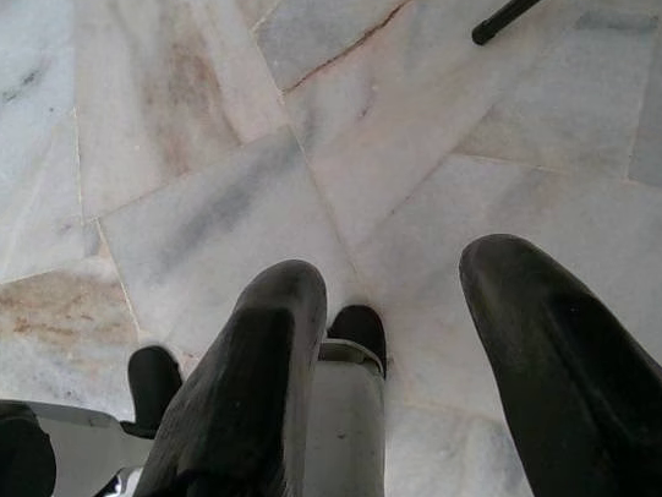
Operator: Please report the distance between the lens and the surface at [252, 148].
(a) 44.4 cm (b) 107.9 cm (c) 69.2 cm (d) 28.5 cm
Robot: (c) 69.2 cm
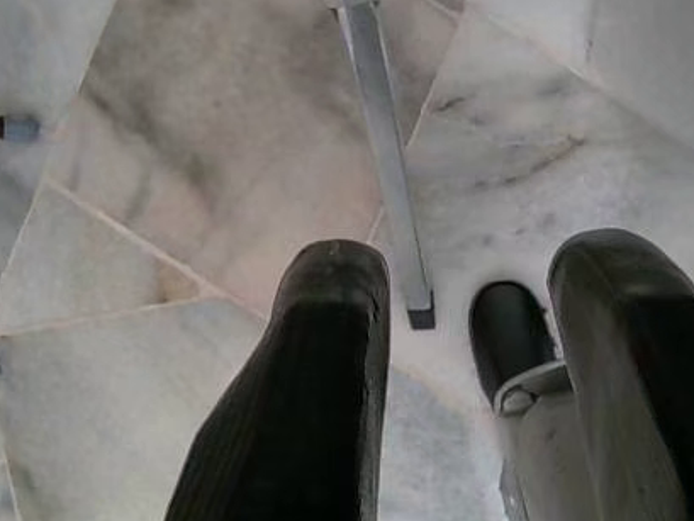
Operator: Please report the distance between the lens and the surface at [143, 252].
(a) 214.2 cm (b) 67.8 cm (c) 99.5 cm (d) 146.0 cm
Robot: (b) 67.8 cm
